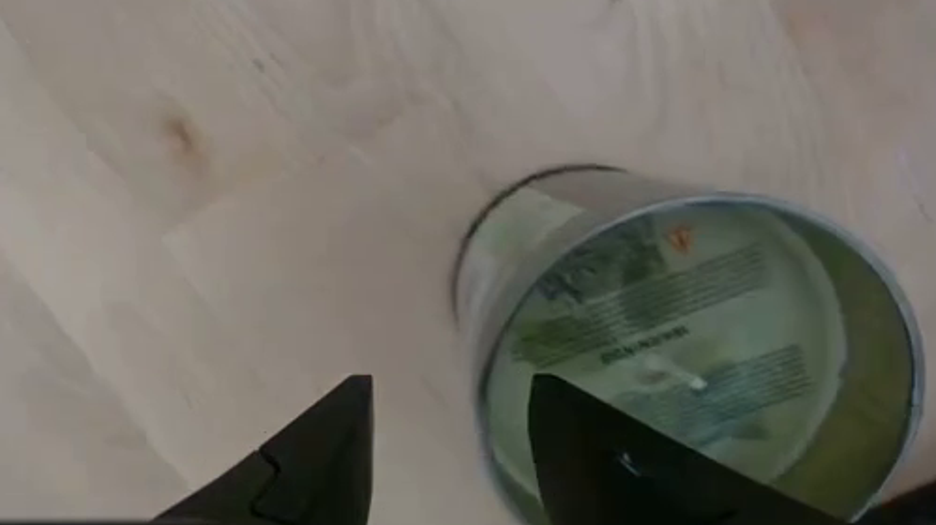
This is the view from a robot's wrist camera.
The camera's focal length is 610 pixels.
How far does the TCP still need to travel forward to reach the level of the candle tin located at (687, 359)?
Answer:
It's 2.6 cm.
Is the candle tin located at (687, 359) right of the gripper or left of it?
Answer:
Right, I think.
